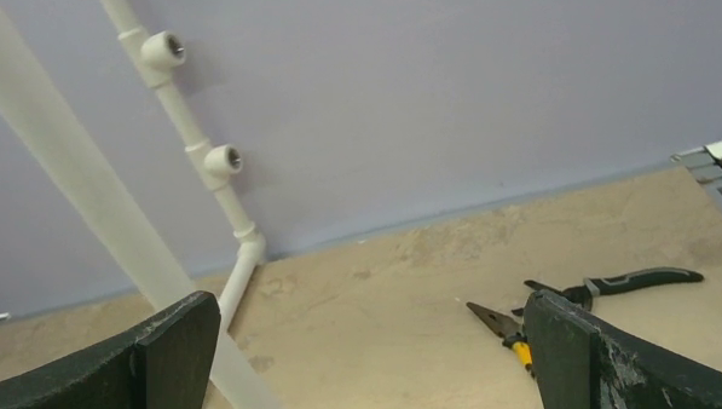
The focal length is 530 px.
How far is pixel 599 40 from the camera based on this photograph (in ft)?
1.92

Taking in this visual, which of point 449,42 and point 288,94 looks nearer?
point 449,42

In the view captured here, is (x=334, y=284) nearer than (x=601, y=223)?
No

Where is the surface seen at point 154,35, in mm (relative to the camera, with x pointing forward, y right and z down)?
(623, -237, -192)

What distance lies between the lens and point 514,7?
1.885 ft

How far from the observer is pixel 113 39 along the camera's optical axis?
2.060 ft

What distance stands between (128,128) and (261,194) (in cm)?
18.7

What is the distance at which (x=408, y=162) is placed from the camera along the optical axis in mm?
689

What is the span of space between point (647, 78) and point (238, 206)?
20.93 inches

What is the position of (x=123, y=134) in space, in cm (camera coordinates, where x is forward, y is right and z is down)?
(69.7, -30.7, -8.9)

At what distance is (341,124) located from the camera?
2.187ft

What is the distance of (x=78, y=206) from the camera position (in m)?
0.26

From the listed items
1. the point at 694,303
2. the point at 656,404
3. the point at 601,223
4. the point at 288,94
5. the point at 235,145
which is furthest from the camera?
the point at 235,145

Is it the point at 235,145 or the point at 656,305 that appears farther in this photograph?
the point at 235,145

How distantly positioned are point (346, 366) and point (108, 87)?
1.461 feet

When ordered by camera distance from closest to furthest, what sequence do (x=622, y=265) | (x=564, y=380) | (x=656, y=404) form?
(x=656, y=404) → (x=564, y=380) → (x=622, y=265)

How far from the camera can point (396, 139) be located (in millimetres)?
671

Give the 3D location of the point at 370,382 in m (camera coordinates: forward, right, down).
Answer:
(0.513, 0.010, 0.178)

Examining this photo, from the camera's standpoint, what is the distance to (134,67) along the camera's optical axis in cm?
64.4

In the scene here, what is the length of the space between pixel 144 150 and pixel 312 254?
0.26 metres

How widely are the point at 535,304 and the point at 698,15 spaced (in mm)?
570

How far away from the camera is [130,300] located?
78.9 cm

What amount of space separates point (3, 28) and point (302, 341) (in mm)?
441
